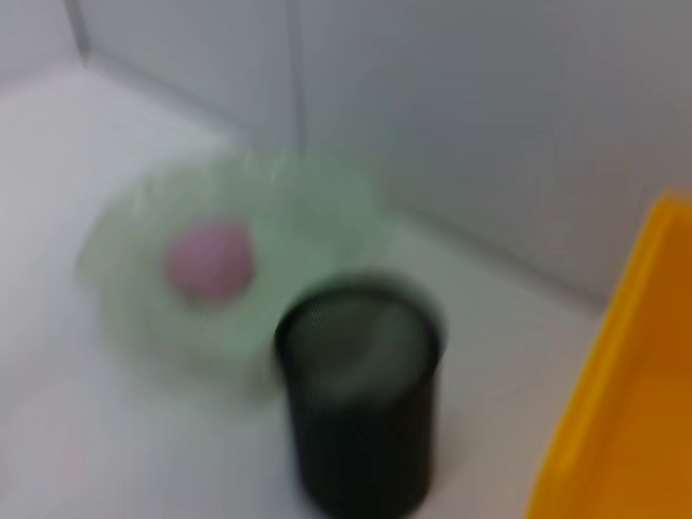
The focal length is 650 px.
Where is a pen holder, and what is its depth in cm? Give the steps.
Position in the image: (363, 411)
Endpoints: (288, 399), (435, 399)
Span in the image = 435 − 288 = 147 px
Physical span ≈ 7.0 cm
Distance from the camera = focal length × physical span / span in the image = 650 × 7.0 / 147 = 31.0 cm
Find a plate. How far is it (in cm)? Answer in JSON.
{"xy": [323, 204], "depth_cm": 51.7}
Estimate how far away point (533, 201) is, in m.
0.459
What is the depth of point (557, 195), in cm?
44.4
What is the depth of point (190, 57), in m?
0.675
